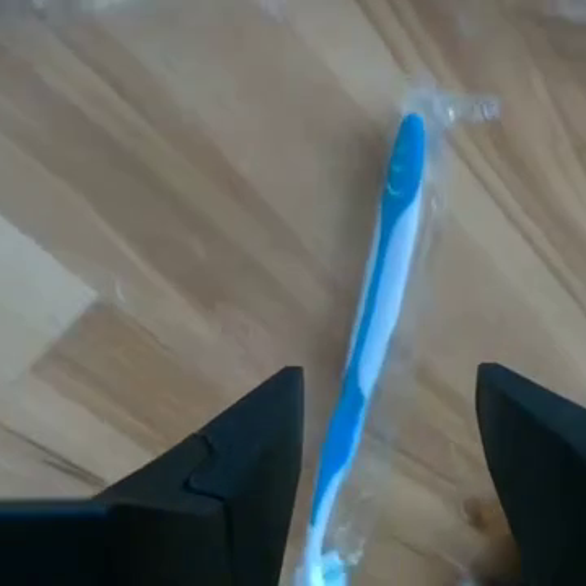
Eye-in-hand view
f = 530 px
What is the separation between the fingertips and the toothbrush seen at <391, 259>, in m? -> 0.062 metres.
